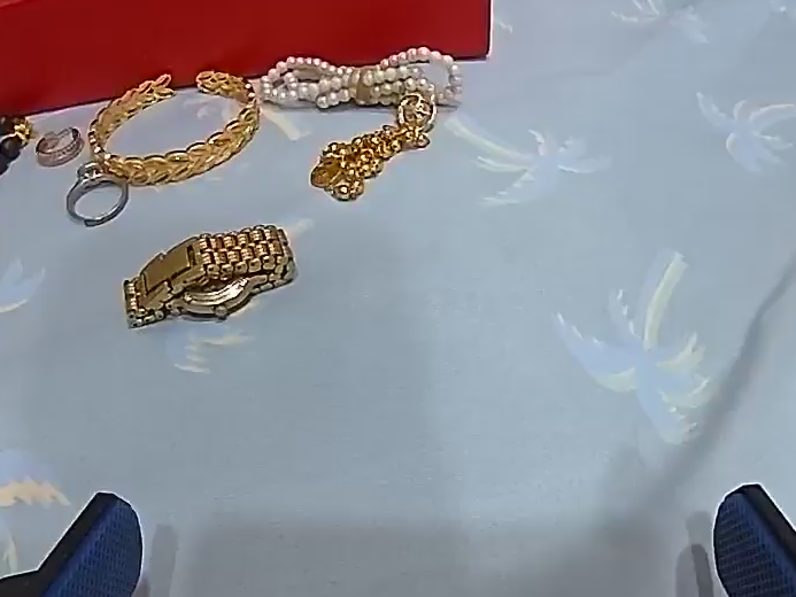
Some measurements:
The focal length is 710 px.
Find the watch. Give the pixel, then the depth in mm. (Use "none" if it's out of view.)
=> (208, 276), 165 millimetres
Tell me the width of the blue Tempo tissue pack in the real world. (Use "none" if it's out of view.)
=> none
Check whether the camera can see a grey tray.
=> No.
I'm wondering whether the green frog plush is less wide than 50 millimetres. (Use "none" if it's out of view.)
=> none
